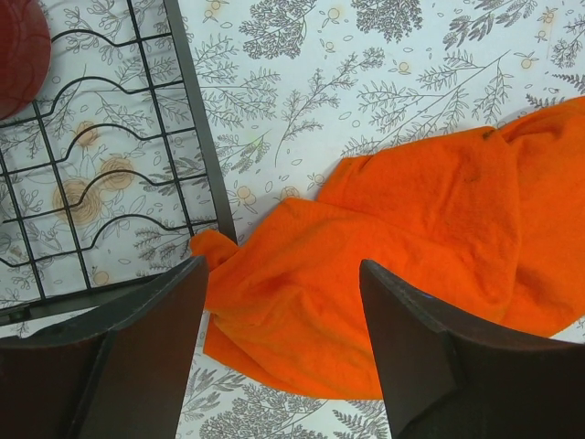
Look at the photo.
**Question:** I'm aiming for the red bowl at (x=25, y=40): left or right from here?
**Answer:** Should be left.

**Question:** Along the gripper's pointing direction, would the cloth at (x=472, y=214) lie beyond a 20 centimetres advance? (yes/no)
**Answer:** no

**Question:** What forward advance puts the fingertips level with the red bowl at (x=25, y=40)? Report lengths in cm.
**Answer:** It's 17.2 centimetres.

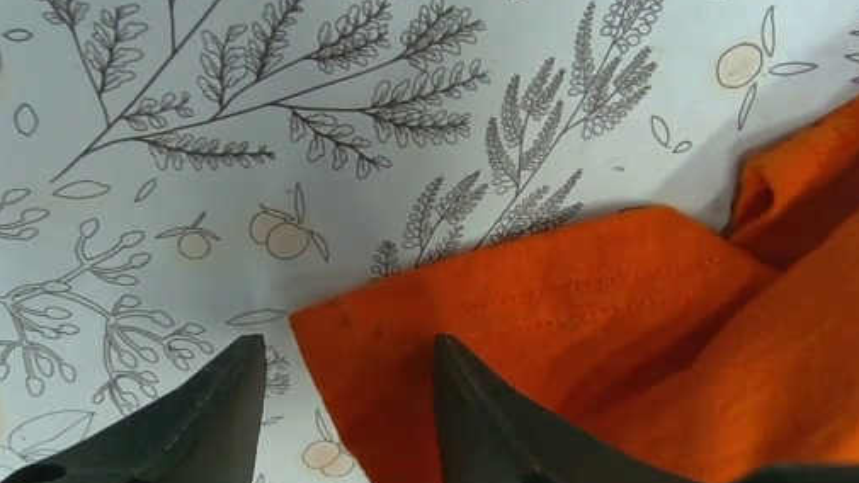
**Question:** I'm aiming for the cloth at (x=716, y=356): left or right from here?
**Answer:** Should be right.

